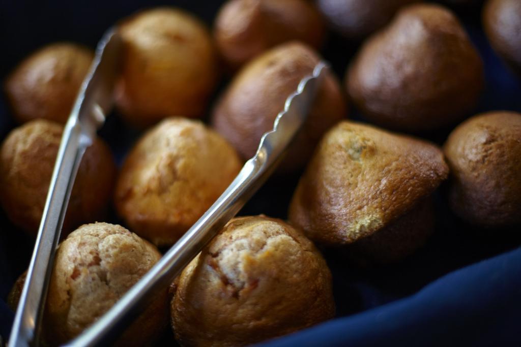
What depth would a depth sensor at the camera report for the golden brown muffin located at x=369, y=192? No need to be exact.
321 millimetres
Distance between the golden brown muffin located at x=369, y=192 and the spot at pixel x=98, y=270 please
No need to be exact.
119 millimetres
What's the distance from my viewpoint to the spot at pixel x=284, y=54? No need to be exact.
376 millimetres
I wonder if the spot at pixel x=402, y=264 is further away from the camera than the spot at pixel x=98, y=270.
yes
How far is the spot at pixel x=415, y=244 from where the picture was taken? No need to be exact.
338 millimetres
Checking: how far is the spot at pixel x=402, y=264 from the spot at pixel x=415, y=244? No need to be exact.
13 millimetres
